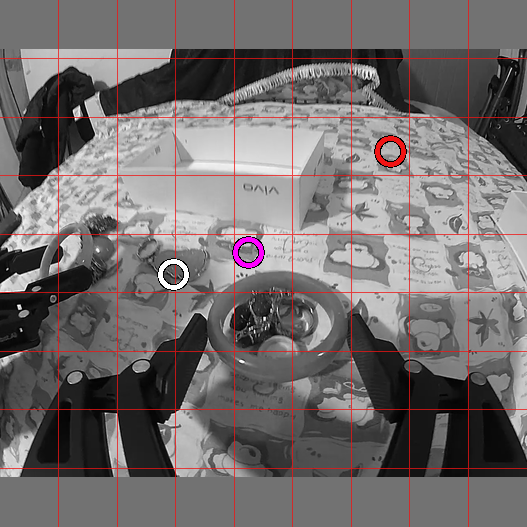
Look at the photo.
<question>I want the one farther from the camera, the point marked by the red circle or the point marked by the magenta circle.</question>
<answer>The point marked by the red circle.</answer>
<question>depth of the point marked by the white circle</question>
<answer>About 16.6 cm.</answer>
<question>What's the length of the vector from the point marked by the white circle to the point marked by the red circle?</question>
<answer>About 27.9 cm.</answer>
